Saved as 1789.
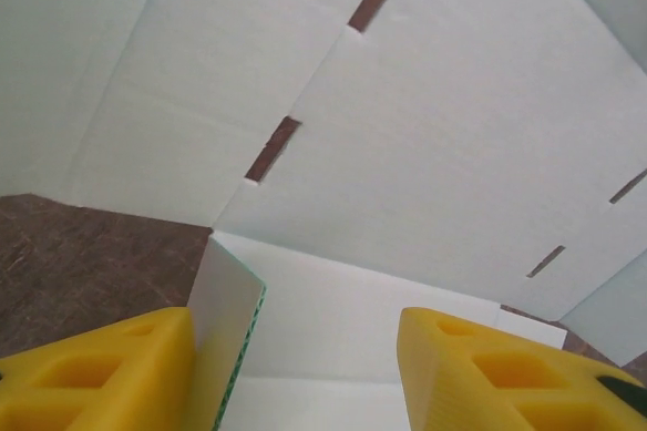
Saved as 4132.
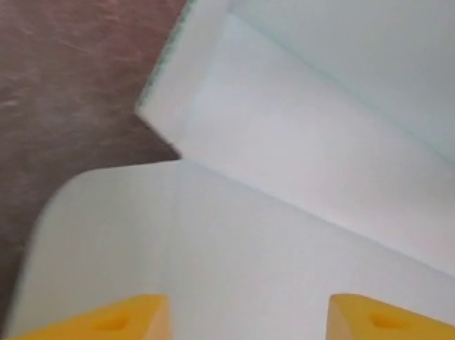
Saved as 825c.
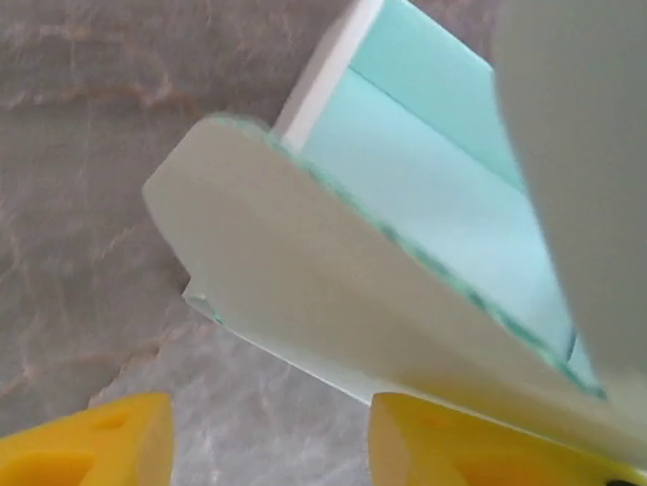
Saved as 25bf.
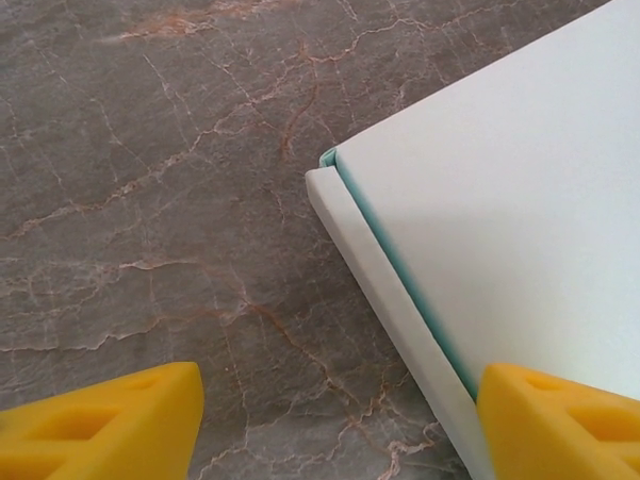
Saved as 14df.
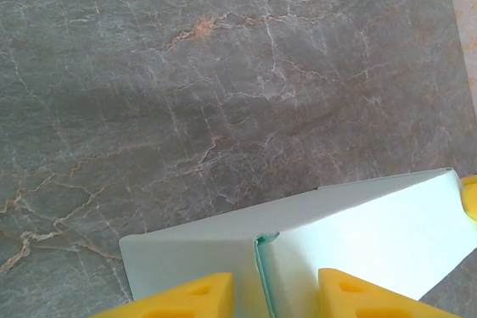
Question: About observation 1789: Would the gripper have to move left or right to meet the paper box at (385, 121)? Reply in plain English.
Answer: Right.

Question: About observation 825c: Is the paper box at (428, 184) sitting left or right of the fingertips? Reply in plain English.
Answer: For the paper box at (428, 184), it's right.

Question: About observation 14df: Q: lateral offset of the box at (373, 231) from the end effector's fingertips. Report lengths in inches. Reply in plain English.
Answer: Should be 1.4 inches to the right.

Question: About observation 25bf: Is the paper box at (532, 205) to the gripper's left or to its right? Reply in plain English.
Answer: Right for the paper box at (532, 205).

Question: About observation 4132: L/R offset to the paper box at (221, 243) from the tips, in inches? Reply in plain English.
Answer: About 0.3 inches to the left, I think.

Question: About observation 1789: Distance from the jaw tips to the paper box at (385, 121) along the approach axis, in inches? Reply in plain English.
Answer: That'd be 1.5 inches.

